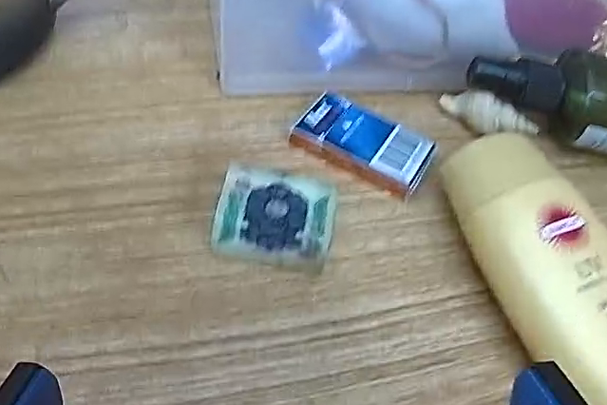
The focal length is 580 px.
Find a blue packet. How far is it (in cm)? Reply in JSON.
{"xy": [365, 145], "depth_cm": 20.2}
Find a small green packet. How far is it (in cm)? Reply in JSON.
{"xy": [279, 217], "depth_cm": 17.0}
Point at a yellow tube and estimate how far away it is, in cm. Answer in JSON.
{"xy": [564, 269], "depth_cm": 15.3}
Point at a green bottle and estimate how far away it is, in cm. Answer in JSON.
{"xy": [602, 103], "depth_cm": 20.3}
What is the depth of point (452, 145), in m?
0.22
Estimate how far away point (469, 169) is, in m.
0.18
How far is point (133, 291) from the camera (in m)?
0.16
